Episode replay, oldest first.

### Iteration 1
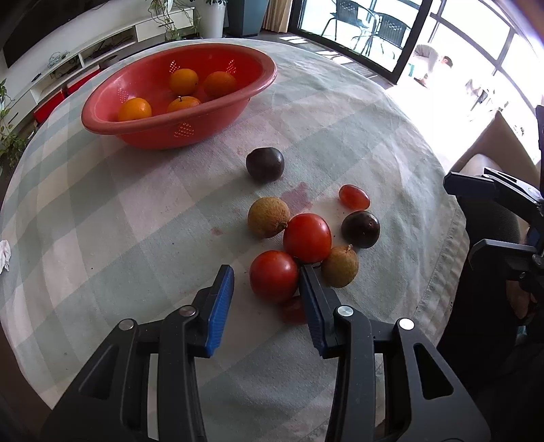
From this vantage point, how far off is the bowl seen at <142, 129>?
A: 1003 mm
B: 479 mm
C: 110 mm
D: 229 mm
C
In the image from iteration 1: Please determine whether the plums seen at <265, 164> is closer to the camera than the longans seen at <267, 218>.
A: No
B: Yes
A
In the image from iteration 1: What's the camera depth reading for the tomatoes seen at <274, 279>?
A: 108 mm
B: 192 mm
A

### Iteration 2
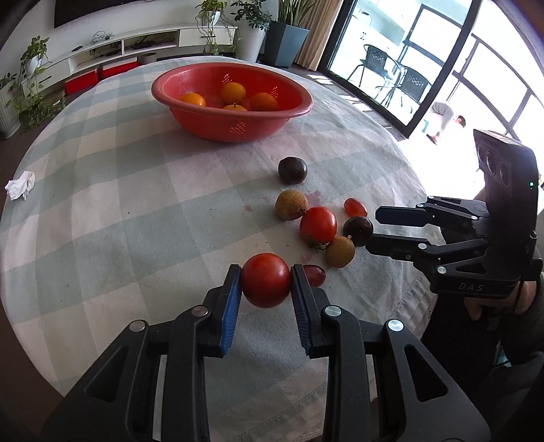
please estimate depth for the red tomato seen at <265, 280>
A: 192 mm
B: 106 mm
B
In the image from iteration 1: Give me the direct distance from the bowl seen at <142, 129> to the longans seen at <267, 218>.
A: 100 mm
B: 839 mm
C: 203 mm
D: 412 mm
A
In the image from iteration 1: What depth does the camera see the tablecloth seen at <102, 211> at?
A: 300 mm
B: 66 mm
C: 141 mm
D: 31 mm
C
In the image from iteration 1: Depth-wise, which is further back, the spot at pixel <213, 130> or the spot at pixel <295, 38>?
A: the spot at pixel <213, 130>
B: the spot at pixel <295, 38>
B
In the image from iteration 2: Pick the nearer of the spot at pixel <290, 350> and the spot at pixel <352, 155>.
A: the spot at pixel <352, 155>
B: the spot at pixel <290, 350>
B
